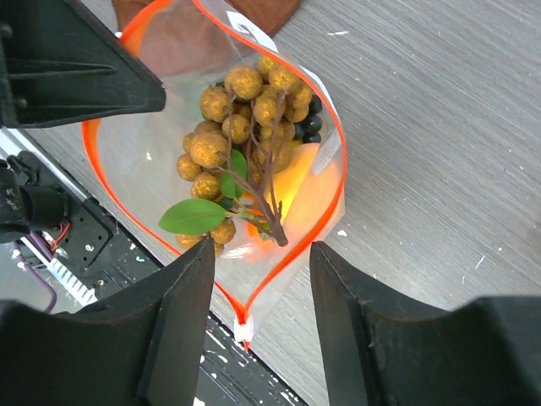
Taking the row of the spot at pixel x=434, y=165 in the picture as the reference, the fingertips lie below it.
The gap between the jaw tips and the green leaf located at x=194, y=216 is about 0.084 meters.
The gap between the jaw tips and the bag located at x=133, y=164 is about 0.373 meters.
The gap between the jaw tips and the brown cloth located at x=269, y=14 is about 0.369 meters.
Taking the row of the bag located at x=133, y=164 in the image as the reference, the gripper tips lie below it.
